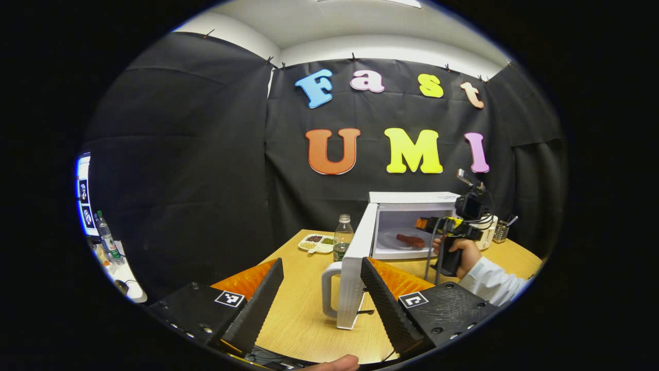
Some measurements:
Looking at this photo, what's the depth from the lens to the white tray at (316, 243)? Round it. ~0.65m.
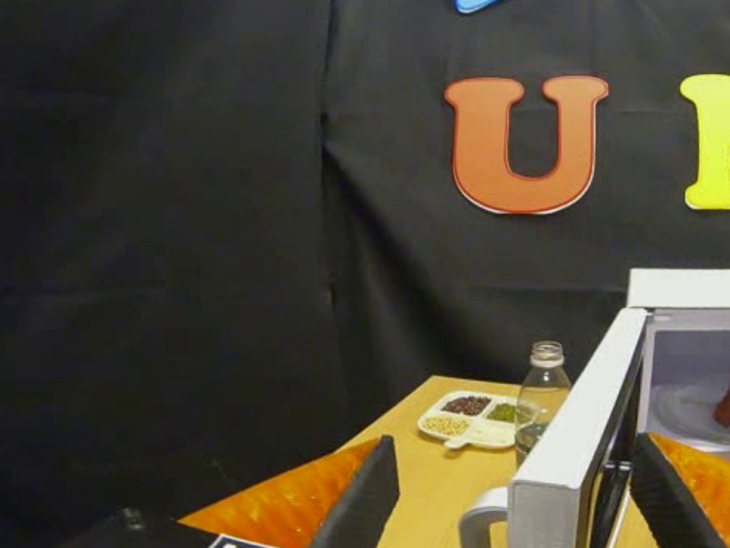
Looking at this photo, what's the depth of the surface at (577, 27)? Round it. ~0.78m.
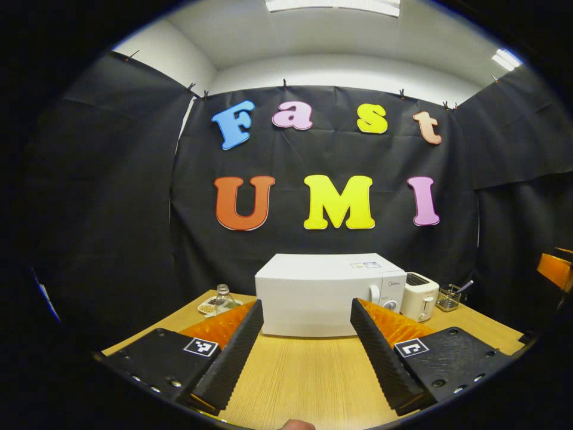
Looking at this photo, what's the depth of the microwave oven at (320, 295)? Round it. ~0.42m.
